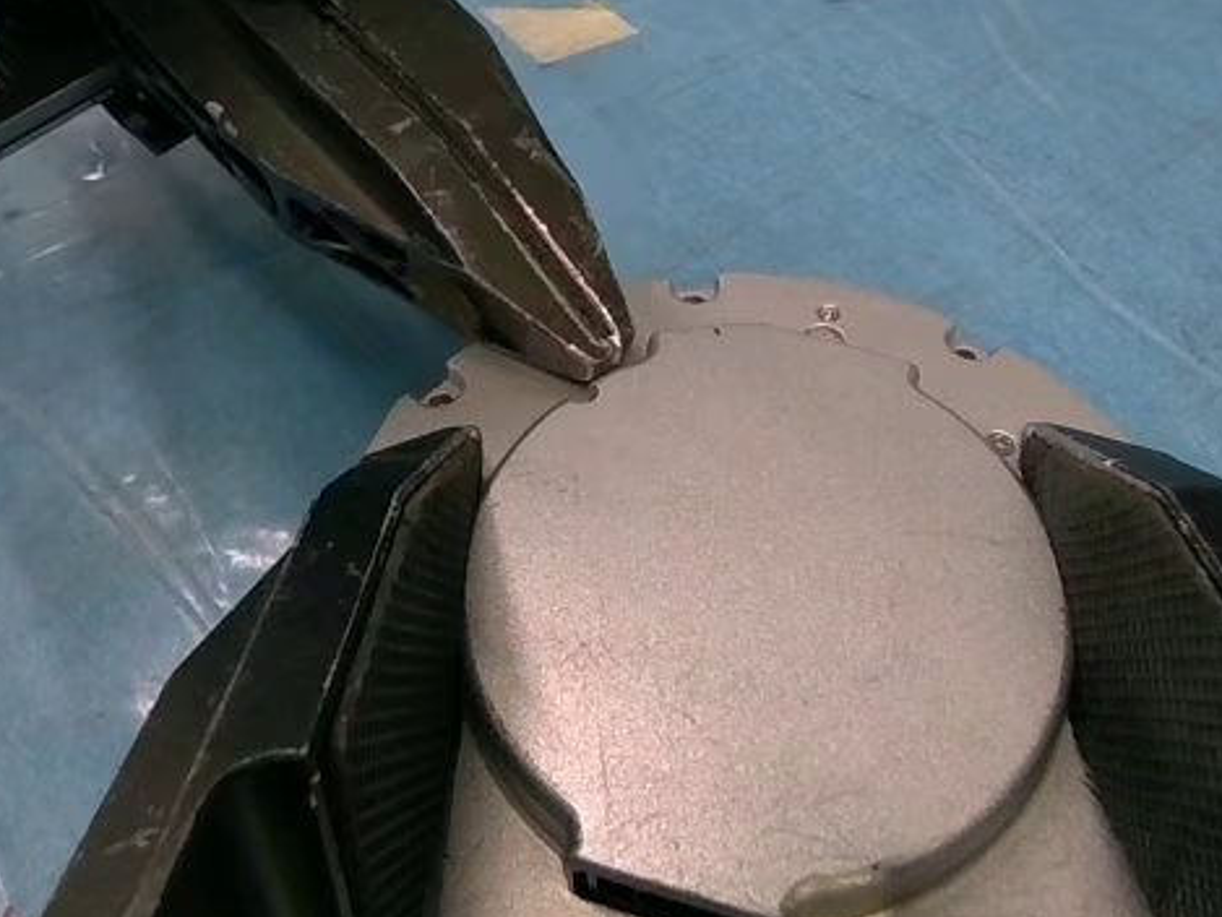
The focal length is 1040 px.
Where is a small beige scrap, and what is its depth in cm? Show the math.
Position in the image: (556, 35)
Endpoints: (513, 36), (635, 30)
Apparent span = √((635 - 513)² + (36 - 30)²) = 122 px
Real span ≈ 2.7 cm
Distance = focal length × real span / apparent span = 1040 × 2.7 / 122 = 23.0 cm
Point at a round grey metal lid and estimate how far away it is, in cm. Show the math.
Position in the image: (764, 595)
Endpoints: (638, 364), (886, 904)
Apparent span = √((886 - 638)² + (904 - 364)²) = 594 px
Real span ≈ 5.4 cm
Distance = focal length × real span / apparent span = 1040 × 5.4 / 594 = 9.5 cm
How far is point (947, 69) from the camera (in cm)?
21.5
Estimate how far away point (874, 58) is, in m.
0.219
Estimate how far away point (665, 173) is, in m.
0.195
